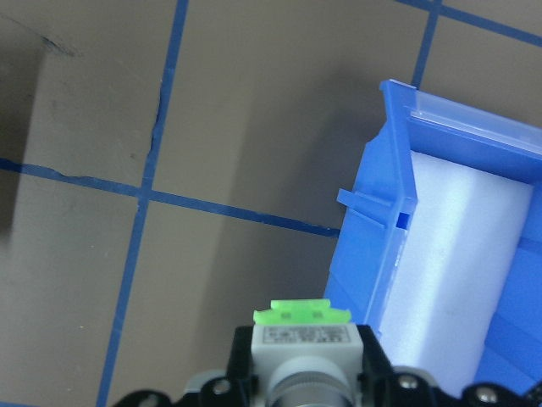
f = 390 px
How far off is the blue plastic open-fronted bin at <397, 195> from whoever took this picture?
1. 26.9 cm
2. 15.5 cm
1.

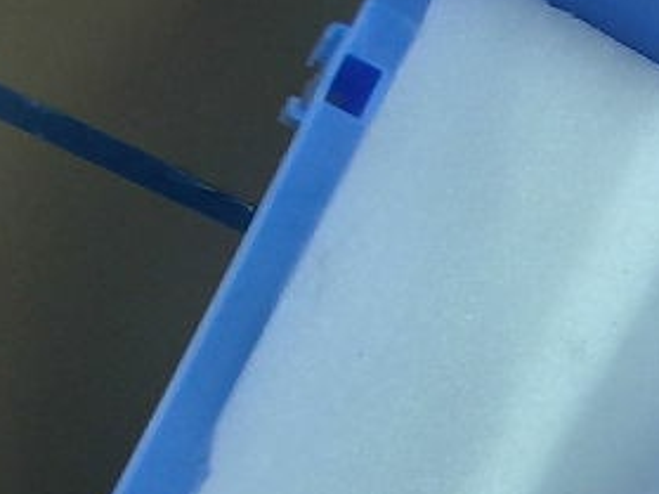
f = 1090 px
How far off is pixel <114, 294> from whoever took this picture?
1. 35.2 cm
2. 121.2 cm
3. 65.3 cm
1.

